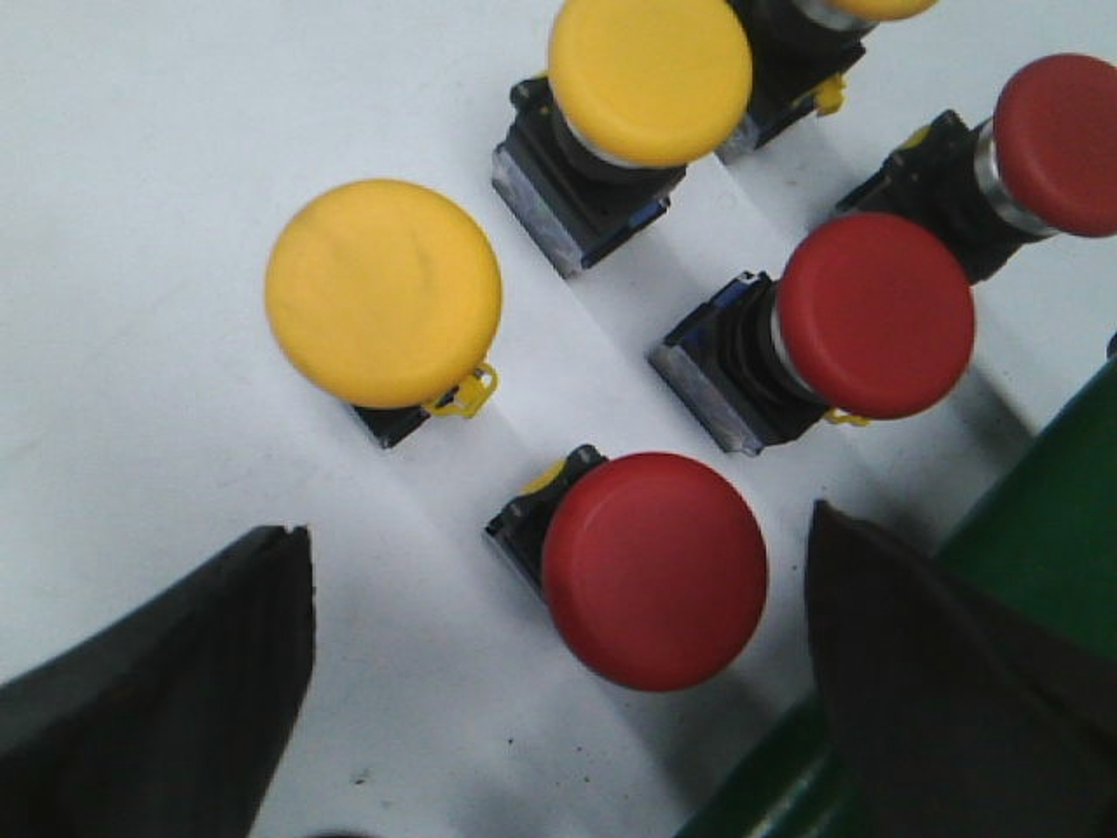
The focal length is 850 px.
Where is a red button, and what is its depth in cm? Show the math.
Position in the image: (655, 568)
Endpoints: (654, 453), (654, 692)
Span in the image = 692 - 453 = 239 px
True span ≈ 3.8 cm
Distance from the camera = focal length * true span / span in the image = 850 * 3.8 / 239 = 13.5 cm
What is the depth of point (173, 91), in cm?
21.1
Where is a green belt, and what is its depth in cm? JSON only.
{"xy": [1030, 524], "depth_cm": 16.4}
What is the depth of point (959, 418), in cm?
24.1
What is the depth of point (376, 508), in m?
0.20
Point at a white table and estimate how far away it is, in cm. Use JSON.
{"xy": [138, 157], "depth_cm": 20.6}
